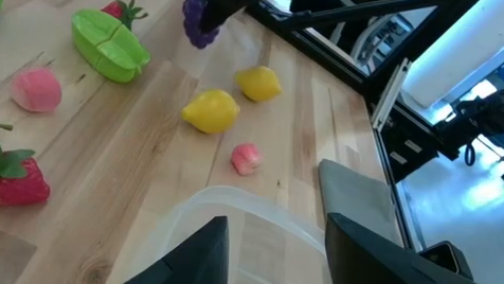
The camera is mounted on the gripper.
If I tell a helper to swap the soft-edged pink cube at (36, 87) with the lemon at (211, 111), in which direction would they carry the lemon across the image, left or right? left
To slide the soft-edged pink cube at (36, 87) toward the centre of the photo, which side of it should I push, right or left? left
